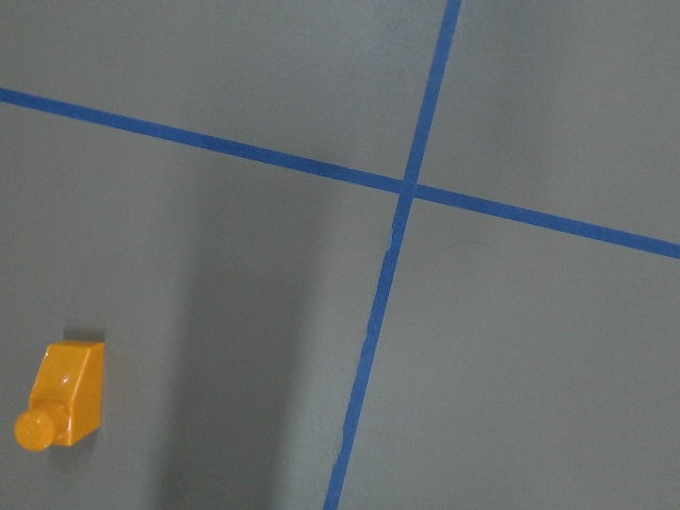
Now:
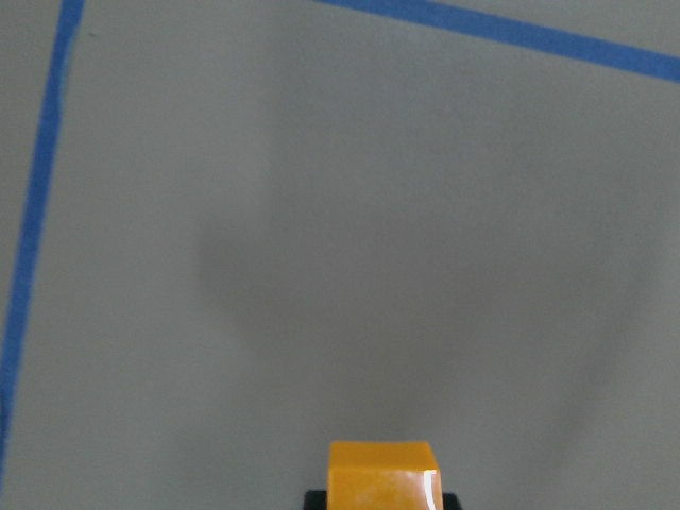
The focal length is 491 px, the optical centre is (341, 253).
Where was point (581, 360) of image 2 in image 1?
[161, 309]
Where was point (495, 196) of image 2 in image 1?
[109, 211]
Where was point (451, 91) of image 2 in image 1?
[82, 152]
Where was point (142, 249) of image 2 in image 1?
out of view
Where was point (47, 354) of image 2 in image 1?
out of view
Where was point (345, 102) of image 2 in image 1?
[24, 158]
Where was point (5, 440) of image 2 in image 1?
out of view
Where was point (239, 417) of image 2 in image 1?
out of view
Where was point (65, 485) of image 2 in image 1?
out of view
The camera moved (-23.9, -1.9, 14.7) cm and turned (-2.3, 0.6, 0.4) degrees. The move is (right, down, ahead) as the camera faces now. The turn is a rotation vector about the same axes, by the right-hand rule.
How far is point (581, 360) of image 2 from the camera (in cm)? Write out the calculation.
Same point in image 1: (161, 309)
Lens distortion: small
Corrected for the turn = (161, 309) rotated by (2.3, -0.6, -0.4) degrees = (156, 291)
Disparity in x = 156 - 581 = -425 px
Pixels from centre = 156 - 341 = -185 px
Depth = (focal length · move right - pixels from centre · move ahead) / disparity = (491 · (-23.9) - (-185) · 14.7) / (-425) = (-11734.9 - (-2719.5)) / (-425) = -9015.4 / (-425) = 21.2 cm
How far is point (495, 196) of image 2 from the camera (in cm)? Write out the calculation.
Same point in image 1: (109, 211)
Lens distortion: small
Corrected for the turn = (109, 211) rotated by (2.3, -0.6, -0.4) degrees = (101, 192)
Disparity in x = 101 - 495 = -394 px
Pixels from centre = 101 - 341 = -240 px
Depth = (focal length · move right - pixels from centre · move ahead) / disparity = (491 · (-23.9) - (-240) · 14.7) / (-394) = (-11734.9 - (-3528)) / (-394) = -8206.9 / (-394) = 20.8 cm
